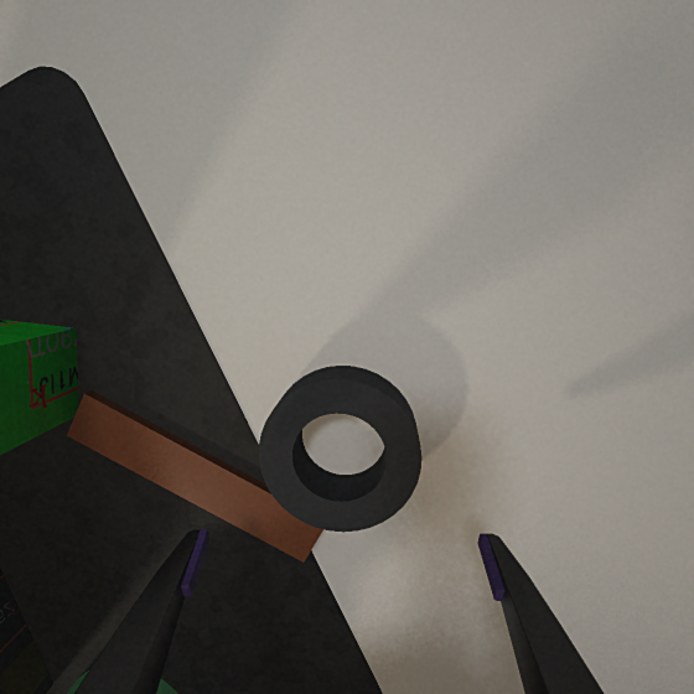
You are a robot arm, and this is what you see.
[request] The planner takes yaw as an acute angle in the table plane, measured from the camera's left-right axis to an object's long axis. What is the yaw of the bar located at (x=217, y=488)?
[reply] 29°.
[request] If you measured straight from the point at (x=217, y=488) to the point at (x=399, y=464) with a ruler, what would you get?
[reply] 0.073m.
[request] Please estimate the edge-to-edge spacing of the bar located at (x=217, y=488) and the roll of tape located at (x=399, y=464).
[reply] 0.005m.
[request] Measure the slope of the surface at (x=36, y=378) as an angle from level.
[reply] 90°.
